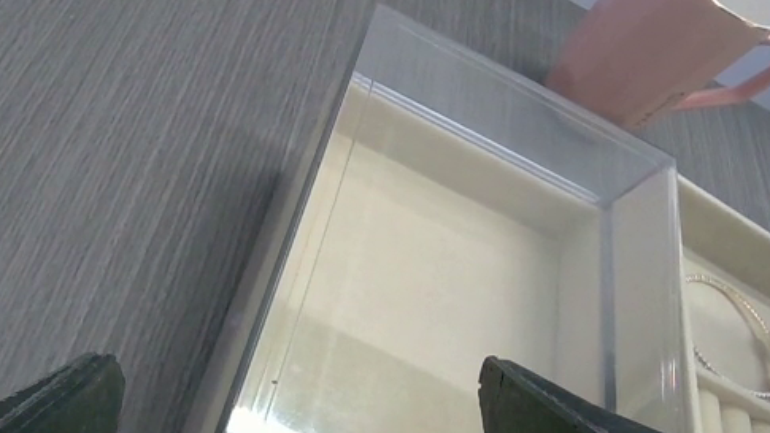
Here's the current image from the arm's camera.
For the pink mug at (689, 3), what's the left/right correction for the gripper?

199 mm to the right, approximately.

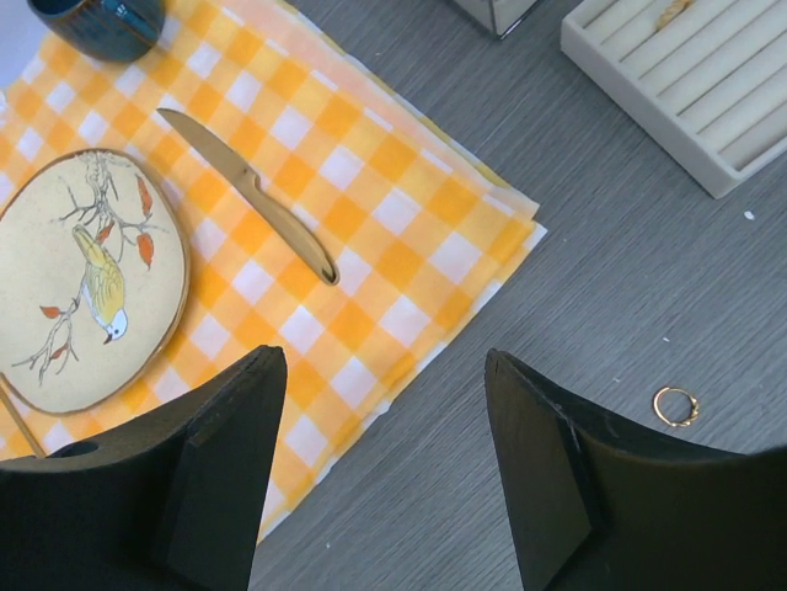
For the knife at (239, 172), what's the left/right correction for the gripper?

109 mm to the left, approximately.

